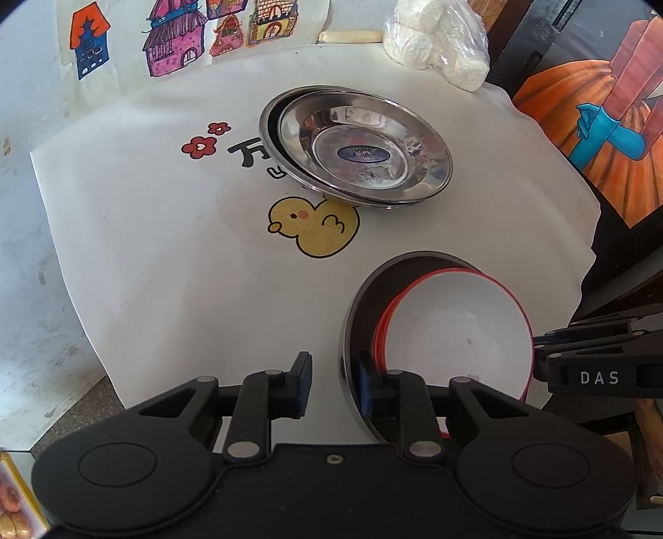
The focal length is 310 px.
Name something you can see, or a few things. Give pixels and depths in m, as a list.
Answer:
- yellow duck (315,228): 0.228 m

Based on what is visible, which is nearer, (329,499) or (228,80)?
(329,499)

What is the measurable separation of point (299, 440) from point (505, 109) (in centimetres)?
63.7

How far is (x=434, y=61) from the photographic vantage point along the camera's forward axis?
41.7 cm

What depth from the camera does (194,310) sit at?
179 mm

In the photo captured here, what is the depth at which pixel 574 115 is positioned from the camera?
58.5 centimetres

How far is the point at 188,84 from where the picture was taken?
0.264 m

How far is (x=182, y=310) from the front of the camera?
6.96 inches

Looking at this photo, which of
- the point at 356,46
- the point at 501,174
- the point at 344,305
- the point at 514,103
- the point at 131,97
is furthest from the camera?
the point at 514,103

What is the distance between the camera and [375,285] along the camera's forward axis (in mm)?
156

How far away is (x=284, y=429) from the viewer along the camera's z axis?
164mm

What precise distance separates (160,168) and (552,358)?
0.299m

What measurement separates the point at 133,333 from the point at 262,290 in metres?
0.090

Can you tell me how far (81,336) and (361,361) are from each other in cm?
62.3

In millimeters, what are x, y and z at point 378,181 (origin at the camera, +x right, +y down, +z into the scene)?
(38, -89, 252)

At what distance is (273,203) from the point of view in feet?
0.750

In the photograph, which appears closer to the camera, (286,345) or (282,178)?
(286,345)

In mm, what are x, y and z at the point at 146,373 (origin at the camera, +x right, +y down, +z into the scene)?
(-111, 52, 154)
